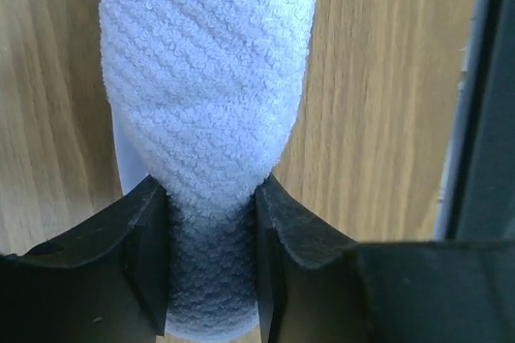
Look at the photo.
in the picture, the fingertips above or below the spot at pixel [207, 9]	below
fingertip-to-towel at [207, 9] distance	6.8 centimetres
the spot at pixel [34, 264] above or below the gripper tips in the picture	below
